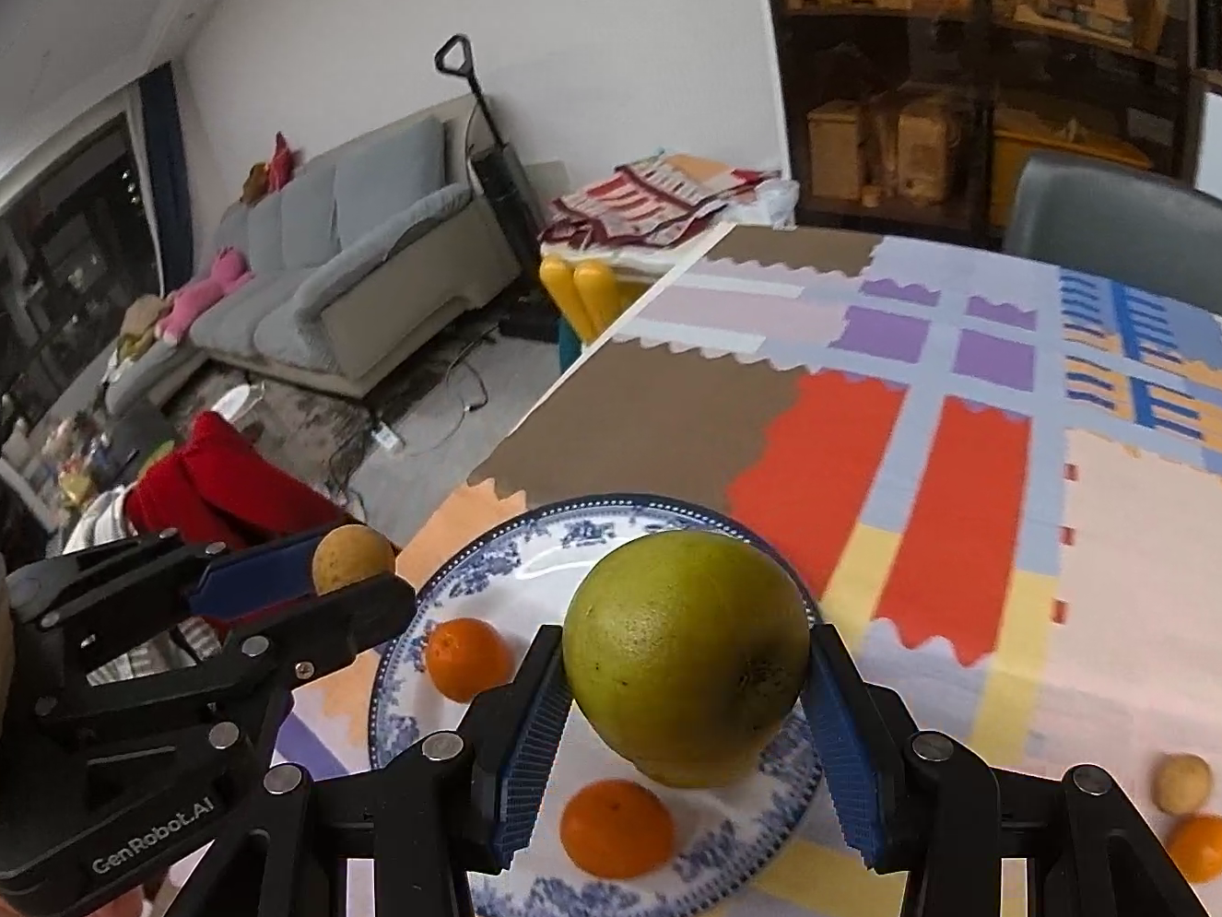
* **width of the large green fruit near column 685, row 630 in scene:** 46 millimetres
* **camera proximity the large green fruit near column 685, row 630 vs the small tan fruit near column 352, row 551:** the large green fruit
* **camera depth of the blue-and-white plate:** 289 millimetres
